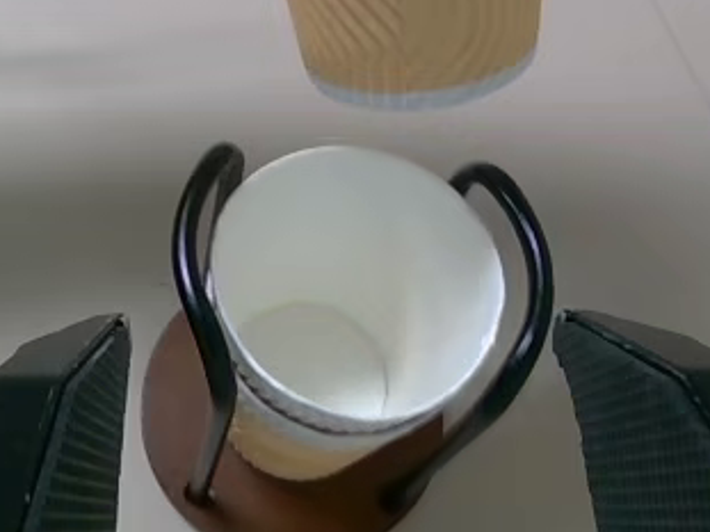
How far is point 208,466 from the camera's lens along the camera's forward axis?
258 millimetres

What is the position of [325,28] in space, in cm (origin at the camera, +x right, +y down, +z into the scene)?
(-0.6, -4.5, 17.3)

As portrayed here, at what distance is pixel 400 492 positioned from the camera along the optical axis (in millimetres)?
309

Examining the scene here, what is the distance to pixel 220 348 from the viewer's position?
181 mm

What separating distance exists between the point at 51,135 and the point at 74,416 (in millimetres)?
305

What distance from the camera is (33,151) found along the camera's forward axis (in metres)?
0.35

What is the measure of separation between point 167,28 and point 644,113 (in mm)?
219

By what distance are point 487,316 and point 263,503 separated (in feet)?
0.41

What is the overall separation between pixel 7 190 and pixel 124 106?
6.1 centimetres

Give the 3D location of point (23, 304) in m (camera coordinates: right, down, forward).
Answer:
(-0.123, 0.015, 0.325)

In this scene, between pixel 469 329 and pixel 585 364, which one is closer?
pixel 585 364

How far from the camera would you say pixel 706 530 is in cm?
7.6

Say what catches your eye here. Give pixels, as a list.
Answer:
- nested cup (343, 304)

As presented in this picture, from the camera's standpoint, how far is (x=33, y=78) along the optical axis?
1.200ft

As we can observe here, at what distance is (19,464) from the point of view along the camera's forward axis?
67 millimetres

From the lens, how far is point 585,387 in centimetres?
10.5

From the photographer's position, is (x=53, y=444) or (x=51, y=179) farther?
(x=51, y=179)
